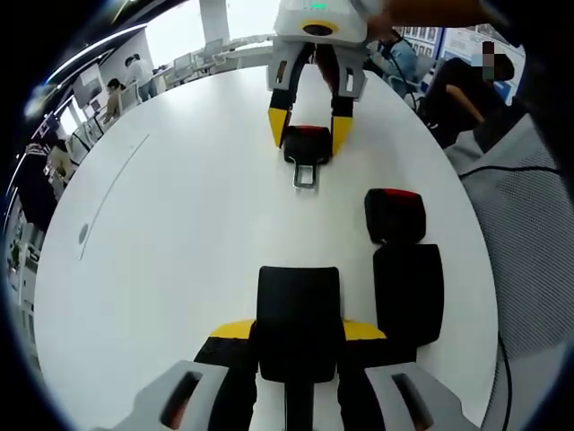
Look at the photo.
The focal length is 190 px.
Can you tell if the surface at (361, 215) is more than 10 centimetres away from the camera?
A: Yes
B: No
A
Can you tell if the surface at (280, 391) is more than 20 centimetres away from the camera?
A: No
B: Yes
A
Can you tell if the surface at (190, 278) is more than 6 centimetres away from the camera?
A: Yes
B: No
A
